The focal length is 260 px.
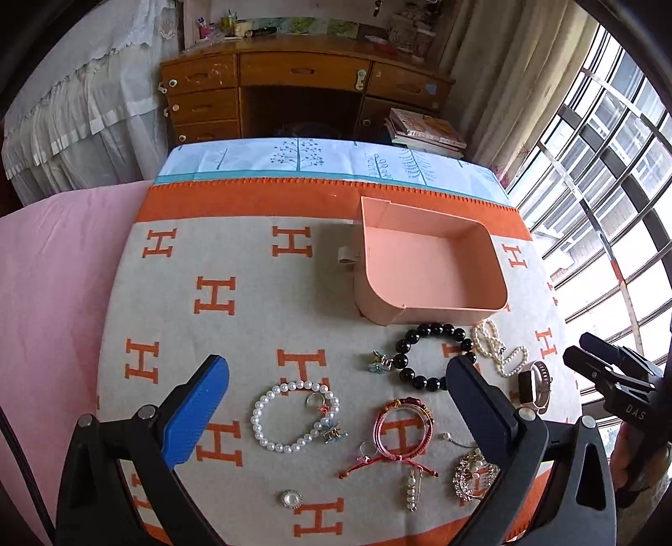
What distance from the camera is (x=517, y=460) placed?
0.144 feet

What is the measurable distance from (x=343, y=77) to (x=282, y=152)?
0.676 m

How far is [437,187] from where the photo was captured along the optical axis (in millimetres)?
389

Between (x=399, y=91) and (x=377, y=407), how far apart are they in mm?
1059

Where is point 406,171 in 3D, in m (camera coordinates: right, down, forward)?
(0.123, -0.192, 0.396)

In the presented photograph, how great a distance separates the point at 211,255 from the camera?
0.272m

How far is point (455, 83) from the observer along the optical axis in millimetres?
727

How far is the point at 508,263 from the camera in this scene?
33.4cm

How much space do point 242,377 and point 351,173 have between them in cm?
31.9

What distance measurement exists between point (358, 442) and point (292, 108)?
1.348 m

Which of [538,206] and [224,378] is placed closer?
[224,378]

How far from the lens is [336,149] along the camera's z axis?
1.308ft

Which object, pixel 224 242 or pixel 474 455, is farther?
pixel 224 242

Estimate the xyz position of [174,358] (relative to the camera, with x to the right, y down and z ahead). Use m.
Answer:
(-0.159, 0.073, 0.214)

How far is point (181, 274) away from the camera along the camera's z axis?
25.6 cm

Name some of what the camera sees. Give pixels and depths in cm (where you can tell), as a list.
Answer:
- small charm (380, 361): 23.5 cm
- pearl pin (414, 489): 18.2 cm
- wooden desk (294, 84): 75.9 cm
- empty pink tray (496, 277): 26.9 cm
- red cord bracelet (403, 429)
- white pearl bracelet (269, 424)

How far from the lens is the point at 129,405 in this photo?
0.180 meters

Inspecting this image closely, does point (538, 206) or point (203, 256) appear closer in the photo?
point (203, 256)
